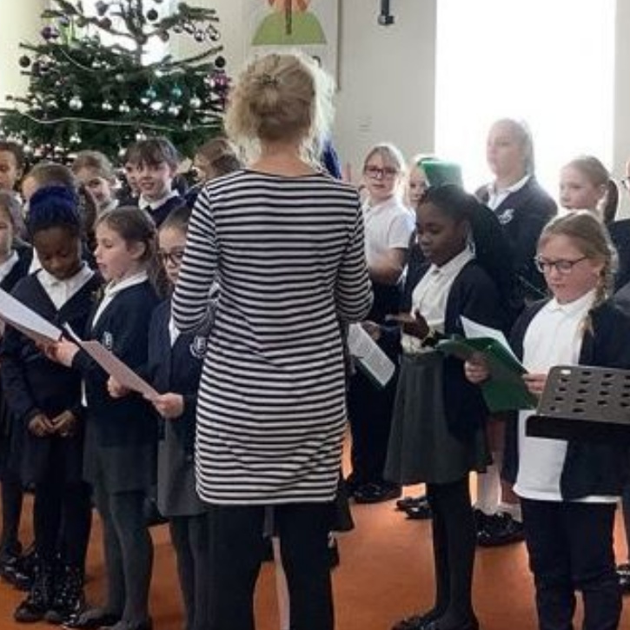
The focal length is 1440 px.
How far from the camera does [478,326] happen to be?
10.9 ft

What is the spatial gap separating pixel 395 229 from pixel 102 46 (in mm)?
2569

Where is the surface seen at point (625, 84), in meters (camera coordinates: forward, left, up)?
(5.76, -1.24, 0.92)

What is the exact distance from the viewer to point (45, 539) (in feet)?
13.0

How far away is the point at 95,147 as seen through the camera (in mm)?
6931

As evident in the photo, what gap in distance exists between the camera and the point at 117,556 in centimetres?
384

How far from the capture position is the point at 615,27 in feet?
19.0

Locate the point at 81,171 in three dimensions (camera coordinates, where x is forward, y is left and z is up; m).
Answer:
(5.49, 0.89, 0.55)

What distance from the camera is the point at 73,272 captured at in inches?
155

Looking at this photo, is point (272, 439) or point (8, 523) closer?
point (272, 439)

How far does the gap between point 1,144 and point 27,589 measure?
6.26 ft

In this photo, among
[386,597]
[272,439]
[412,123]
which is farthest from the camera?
[412,123]

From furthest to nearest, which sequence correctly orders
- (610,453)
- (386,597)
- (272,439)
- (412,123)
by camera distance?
1. (412,123)
2. (386,597)
3. (610,453)
4. (272,439)

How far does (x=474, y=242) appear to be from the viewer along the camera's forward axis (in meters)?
3.77

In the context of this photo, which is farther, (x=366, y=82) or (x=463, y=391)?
(x=366, y=82)

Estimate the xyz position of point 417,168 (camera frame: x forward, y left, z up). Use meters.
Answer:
(5.10, -0.36, 0.52)

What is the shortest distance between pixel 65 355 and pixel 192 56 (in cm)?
462

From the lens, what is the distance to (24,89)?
31.1ft

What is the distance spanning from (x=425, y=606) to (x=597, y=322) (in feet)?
3.75

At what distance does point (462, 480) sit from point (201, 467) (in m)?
1.11

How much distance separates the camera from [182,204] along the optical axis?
13.3ft

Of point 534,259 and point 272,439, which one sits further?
point 534,259

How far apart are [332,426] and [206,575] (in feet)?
2.72
